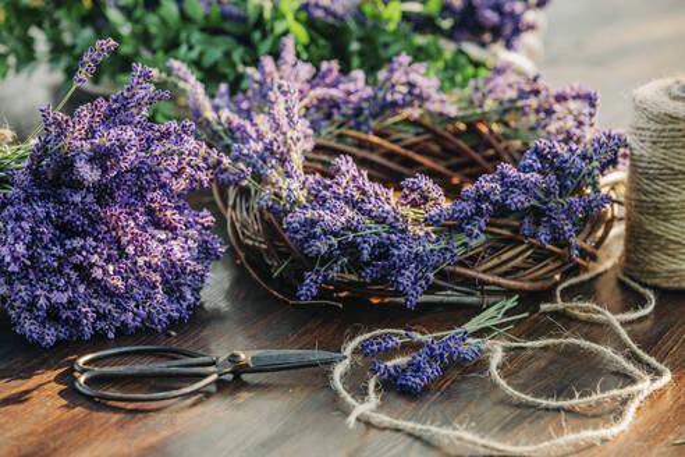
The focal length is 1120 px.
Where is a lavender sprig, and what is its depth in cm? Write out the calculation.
Pixel: (435, 349)
Edges: (373, 374), (526, 314)
Size in pixels = sqrt((526 - 373)**2 + (374 - 314)**2) = 164 px
Physical size ~ 9.9 cm
Depth = focal length * physical size / size in pixels = 1120 * 9.9 / 164 = 67.6 cm
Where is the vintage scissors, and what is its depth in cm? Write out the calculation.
Pixel: (188, 368)
Edges: (74, 382), (344, 357)
Size in pixels = sqrt((344 - 74)**2 + (382 - 357)**2) = 271 px
Physical size ~ 16.4 cm
Depth = focal length * physical size / size in pixels = 1120 * 16.4 / 271 = 67.8 cm
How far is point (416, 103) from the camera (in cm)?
89.3
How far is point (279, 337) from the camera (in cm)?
72.5
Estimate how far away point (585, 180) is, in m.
0.736
